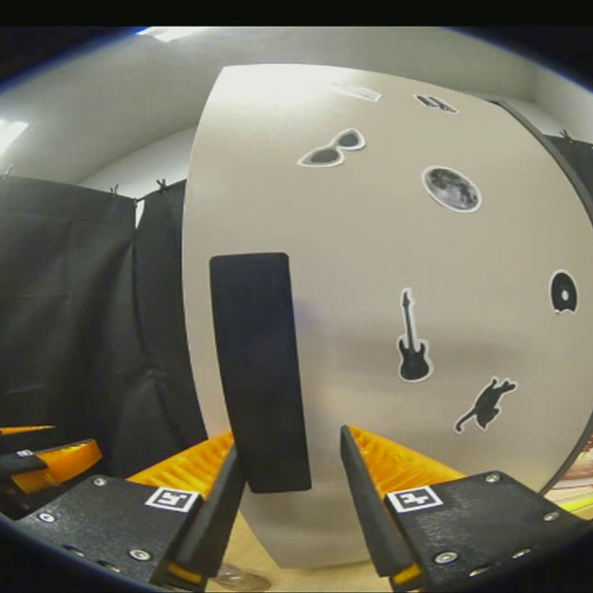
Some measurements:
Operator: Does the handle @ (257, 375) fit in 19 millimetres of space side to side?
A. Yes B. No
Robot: B
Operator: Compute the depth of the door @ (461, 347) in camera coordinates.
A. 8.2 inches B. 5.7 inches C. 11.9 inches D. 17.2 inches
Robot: B
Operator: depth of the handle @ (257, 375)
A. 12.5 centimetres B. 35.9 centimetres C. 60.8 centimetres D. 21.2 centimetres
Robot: A
